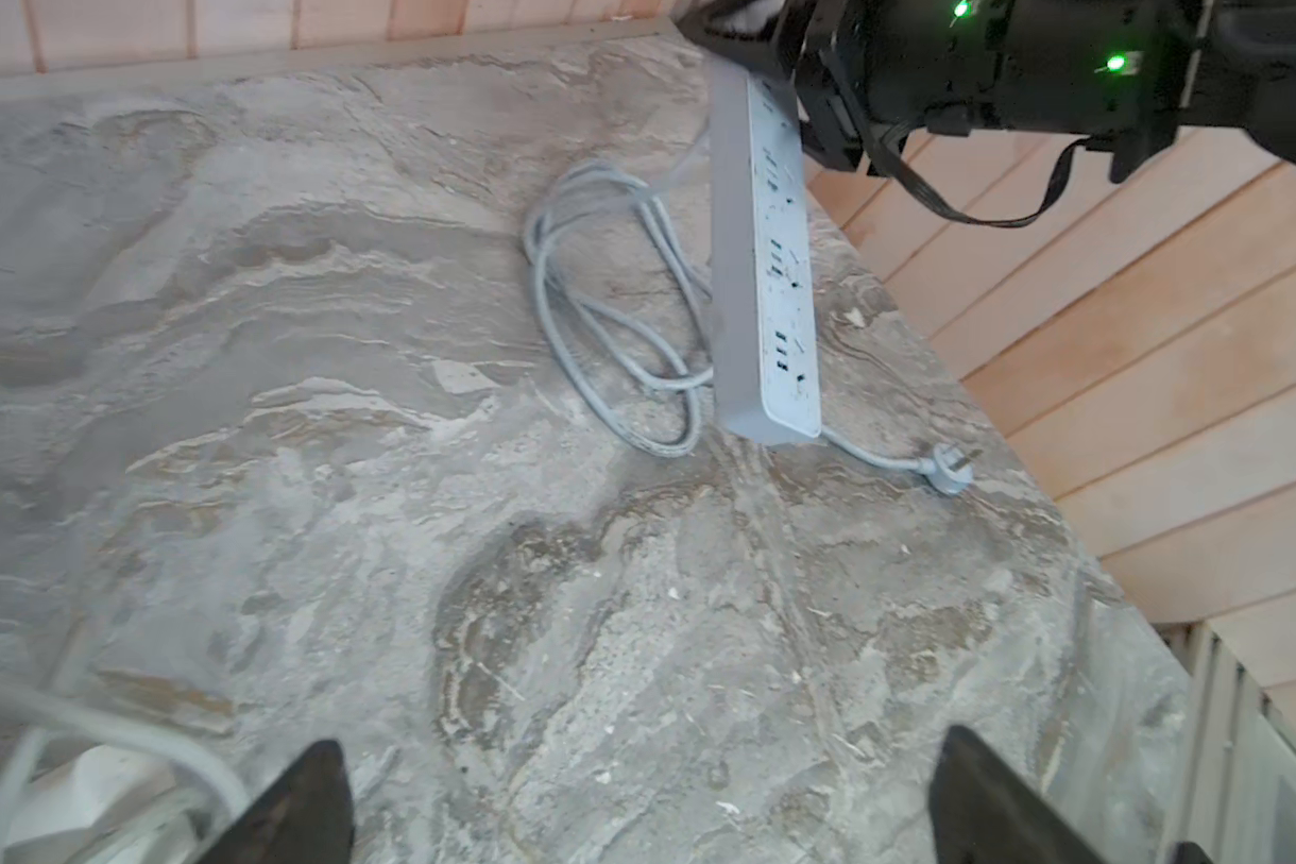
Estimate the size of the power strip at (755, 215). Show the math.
Actual size ≈ 16.8 cm
Edges: (746, 70), (770, 444)
Size in the image = √((770 − 746)² + (444 − 70)²) = 375 px
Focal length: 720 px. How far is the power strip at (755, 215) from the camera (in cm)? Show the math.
Distance = focal length × actual size ÷ size in the image = 720 × 16.8 ÷ 375 = 32.3 cm
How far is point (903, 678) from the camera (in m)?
0.438
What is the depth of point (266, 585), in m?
0.297
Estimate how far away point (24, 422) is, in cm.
28.4
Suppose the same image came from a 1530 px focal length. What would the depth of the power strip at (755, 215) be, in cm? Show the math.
Distance = focal length × actual size ÷ size in the image = 1530 × 16.8 ÷ 375 = 68.5 cm
